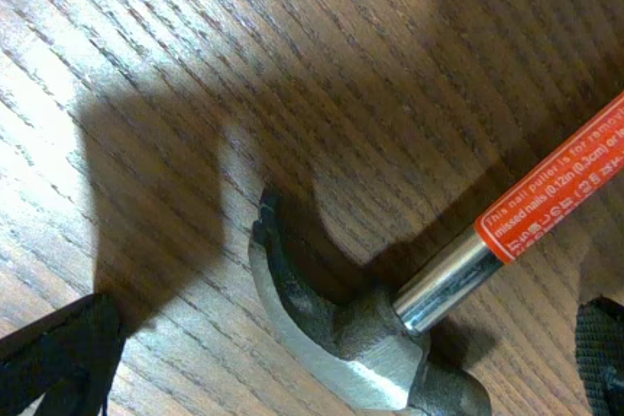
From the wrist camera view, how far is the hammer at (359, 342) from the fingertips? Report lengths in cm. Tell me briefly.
Distance from the claw tips to the hammer at (359, 342) is estimated at 0.9 centimeters.
